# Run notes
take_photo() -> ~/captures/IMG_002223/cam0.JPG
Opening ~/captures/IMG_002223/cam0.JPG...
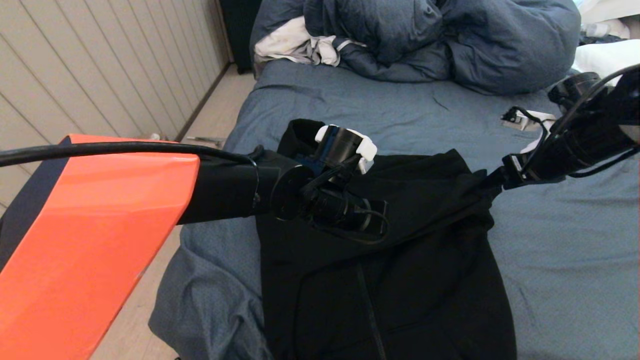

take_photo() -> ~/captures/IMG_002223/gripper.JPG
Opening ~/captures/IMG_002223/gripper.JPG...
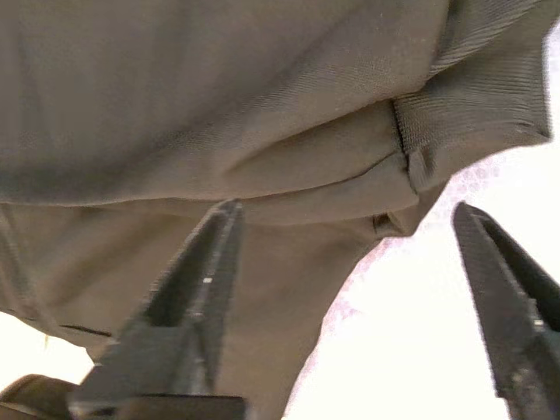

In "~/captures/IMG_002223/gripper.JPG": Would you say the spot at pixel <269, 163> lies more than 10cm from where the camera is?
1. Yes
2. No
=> 1
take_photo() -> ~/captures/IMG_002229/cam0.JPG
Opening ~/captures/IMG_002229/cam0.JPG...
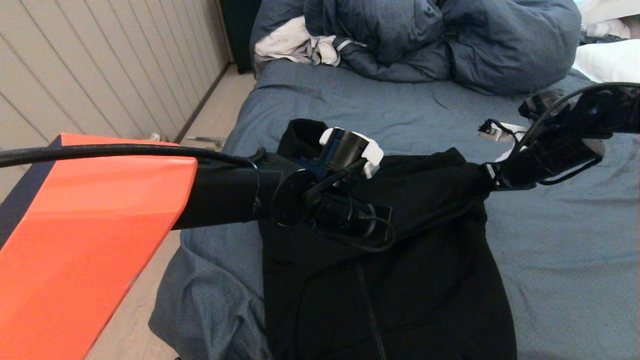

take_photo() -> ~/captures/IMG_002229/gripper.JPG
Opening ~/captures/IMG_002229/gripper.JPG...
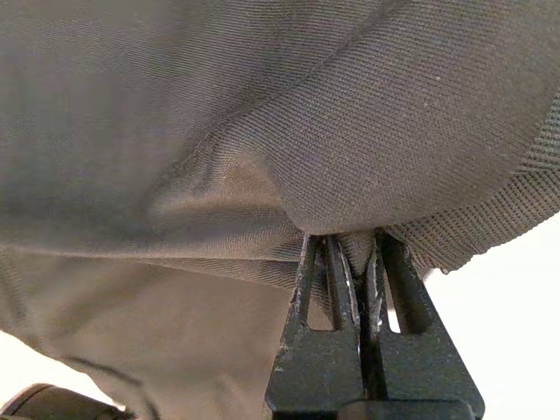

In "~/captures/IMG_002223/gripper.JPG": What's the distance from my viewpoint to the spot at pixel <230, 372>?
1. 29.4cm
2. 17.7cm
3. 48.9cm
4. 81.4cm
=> 1
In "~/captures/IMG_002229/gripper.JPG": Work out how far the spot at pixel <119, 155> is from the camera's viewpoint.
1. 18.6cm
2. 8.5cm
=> 1
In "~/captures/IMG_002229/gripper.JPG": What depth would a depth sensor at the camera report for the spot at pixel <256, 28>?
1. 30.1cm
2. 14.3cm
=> 2
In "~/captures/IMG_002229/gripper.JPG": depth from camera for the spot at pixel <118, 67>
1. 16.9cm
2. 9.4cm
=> 1
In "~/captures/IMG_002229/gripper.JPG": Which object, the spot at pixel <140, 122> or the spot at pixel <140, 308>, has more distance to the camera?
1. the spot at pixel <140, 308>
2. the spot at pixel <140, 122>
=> 1
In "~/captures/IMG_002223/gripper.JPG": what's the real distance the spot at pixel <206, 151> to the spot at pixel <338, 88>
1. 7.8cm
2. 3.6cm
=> 1
